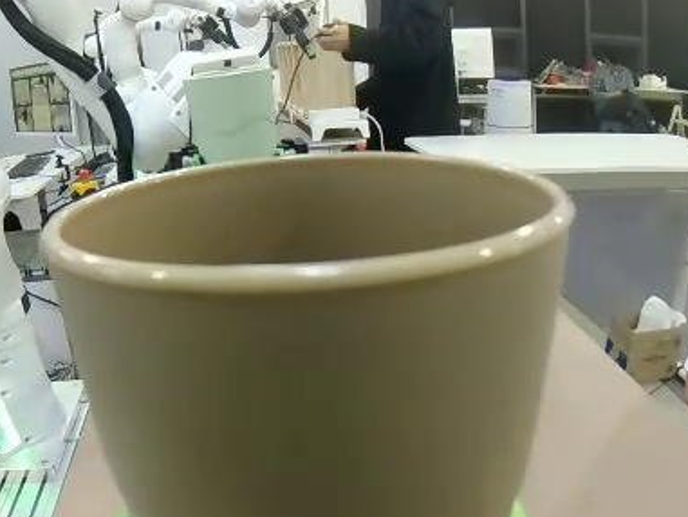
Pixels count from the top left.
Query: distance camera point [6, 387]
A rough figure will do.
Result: 31 in, roughly.
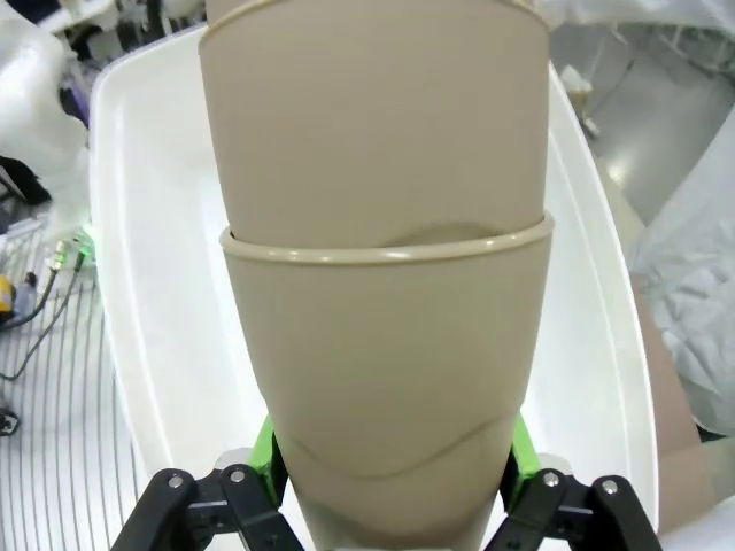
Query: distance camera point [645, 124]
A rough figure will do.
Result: 82 in, roughly.
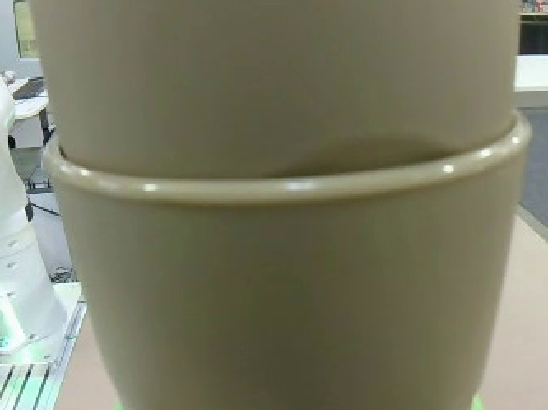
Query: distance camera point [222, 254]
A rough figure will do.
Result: 3 in, roughly.
